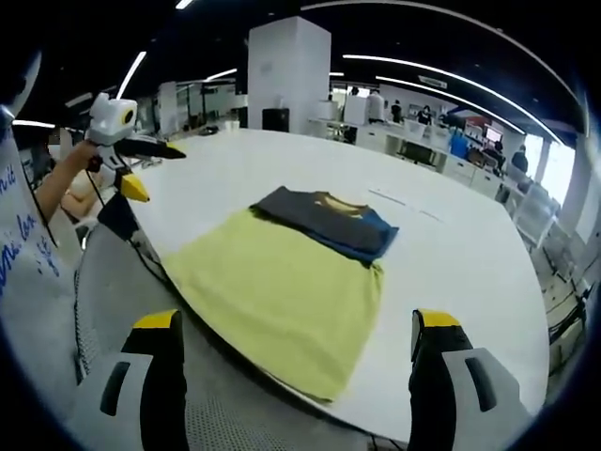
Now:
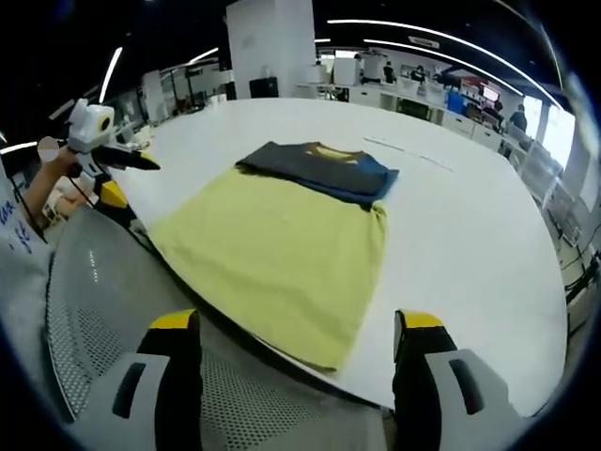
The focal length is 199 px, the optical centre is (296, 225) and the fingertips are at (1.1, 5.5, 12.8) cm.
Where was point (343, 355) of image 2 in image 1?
[339, 389]
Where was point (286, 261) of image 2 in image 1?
[294, 310]
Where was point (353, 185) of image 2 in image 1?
[356, 241]
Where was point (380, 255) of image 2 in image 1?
[376, 310]
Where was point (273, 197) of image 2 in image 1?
[284, 247]
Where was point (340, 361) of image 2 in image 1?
[335, 394]
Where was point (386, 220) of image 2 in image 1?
[383, 277]
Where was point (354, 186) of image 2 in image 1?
[357, 242]
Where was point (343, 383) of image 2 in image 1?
[336, 412]
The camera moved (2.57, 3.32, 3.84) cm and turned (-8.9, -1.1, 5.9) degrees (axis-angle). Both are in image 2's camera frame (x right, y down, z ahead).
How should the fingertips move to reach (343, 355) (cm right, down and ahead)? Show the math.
In image 1: (339, 389)
Lens distortion: too large to triangulate
Depth ≈ 15.7 cm
Right of the camera ≈ 4.5 cm
Down from the camera ≈ 12.3 cm
From the fingertips = (right, down, depth) − fingertips = (4.5, 12.3, 15.7) − (1.1, 5.5, 12.8) = (3.4, 6.8, 2.9) cm
Is that point where the fingertips would close? no
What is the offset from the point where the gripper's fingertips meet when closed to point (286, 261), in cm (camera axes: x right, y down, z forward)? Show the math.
In image 1: (294, 310)
Lens distortion: small
Without the rotation = (294, 310) rotated by (8.9, 1.1, -5.9) degrees = (305, 275)
Shift in x = 305 − 286 = 19 px
Pixels from centre = 305 − 296 = 9 px
Depth = (focal length × move right − pixels from centre × move ahead) ÷ shift = (199 × 2.57 − 9 × 3.84) ÷ 19 = (511.43 − 34.56) ÷ 19 = 476.87 ÷ 19 = 25.1 cm
Right of the camera = (x − centre x) × depth ÷ focal length = (286 − 296) × 25.1 ÷ 199 = -1.3 cm
Down from the camera = (y − centre y) × depth ÷ focal length = (261 − 225) × 25.1 ÷ 199 = 4.5 cm
From the fingertips = (right, down, depth) − fingertips = (-1.3, 4.5, 25.1) − (1.1, 5.5, 12.8) = (-2.4, -1.0, 12.3) cm
Is that point where the fingertips would close? no
